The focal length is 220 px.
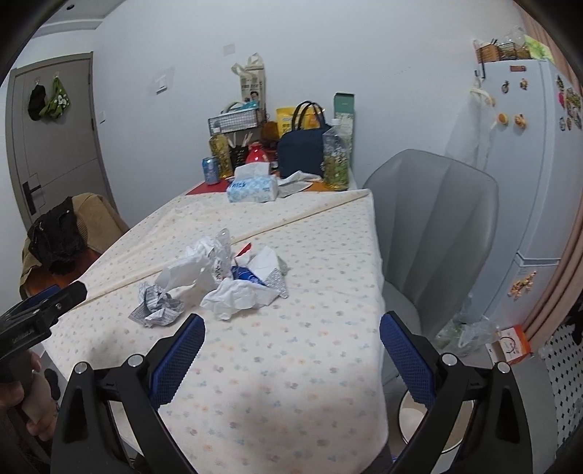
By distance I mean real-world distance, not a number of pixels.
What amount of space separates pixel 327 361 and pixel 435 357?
0.633 ft

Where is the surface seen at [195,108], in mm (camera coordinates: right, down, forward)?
(-547, -805, 1002)

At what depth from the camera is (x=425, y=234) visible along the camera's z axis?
1.977 ft

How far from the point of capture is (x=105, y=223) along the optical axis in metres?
0.585

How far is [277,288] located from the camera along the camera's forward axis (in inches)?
12.93

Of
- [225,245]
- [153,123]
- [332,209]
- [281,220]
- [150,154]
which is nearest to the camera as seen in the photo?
[225,245]

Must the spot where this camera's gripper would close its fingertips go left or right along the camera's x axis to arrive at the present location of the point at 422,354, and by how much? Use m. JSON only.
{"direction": "right", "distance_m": 0.051}

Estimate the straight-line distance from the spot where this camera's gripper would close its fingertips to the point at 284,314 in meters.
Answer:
0.183

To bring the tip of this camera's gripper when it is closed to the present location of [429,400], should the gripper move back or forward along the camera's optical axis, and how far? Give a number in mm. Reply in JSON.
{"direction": "back", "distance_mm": 75}

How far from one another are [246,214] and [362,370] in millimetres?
454

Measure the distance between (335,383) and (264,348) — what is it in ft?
0.318

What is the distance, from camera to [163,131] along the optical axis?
1.103m

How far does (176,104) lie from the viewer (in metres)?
0.994

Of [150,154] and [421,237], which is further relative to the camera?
[150,154]

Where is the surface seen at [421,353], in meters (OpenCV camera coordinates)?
(0.051, 0.041, 0.071)

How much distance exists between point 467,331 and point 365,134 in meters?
1.052

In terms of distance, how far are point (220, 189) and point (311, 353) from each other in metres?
0.723

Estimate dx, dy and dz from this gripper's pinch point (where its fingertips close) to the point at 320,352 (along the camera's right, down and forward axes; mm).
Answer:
(33, 86, 120)

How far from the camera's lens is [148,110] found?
3.363ft

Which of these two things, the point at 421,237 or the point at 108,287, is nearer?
the point at 108,287

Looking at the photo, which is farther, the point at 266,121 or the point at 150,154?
the point at 150,154

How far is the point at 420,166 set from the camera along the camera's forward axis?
0.598 meters

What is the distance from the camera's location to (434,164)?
565mm

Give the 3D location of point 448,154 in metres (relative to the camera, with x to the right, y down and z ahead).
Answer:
(0.810, -0.495, 0.871)

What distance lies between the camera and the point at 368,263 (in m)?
0.385

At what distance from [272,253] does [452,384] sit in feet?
1.007

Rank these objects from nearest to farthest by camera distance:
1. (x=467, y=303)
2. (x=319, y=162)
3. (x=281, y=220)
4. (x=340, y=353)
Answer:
(x=340, y=353) < (x=281, y=220) < (x=319, y=162) < (x=467, y=303)
